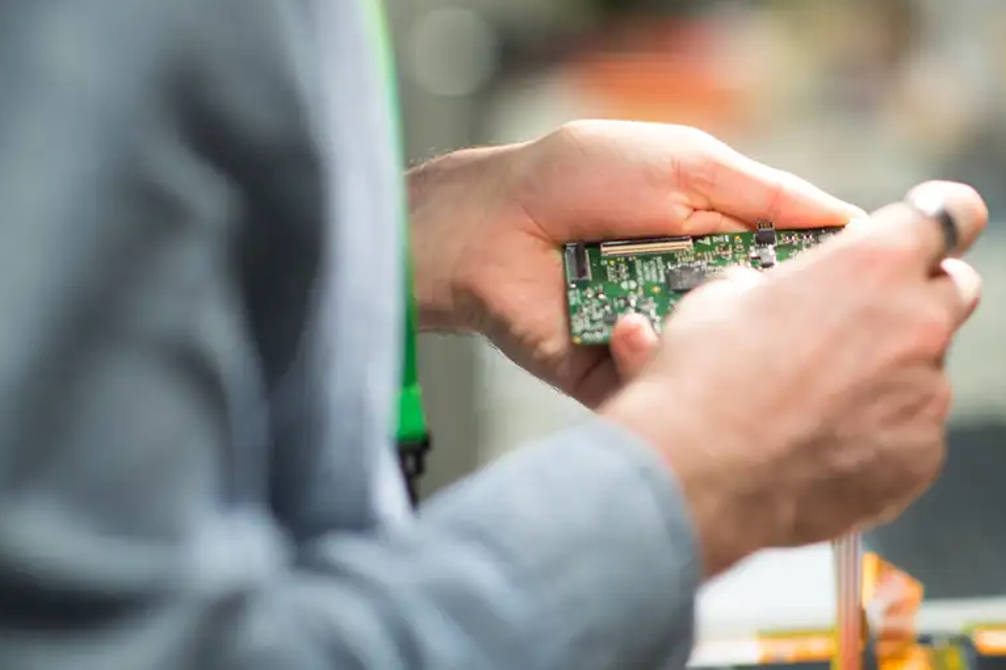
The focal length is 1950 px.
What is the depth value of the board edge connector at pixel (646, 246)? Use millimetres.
About 521 mm.
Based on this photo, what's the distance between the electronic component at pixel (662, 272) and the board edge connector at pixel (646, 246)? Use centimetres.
I get 1.1 cm.
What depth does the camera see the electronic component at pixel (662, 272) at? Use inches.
20.2 in, roughly.
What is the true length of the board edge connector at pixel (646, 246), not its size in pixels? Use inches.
1.0 in end to end.
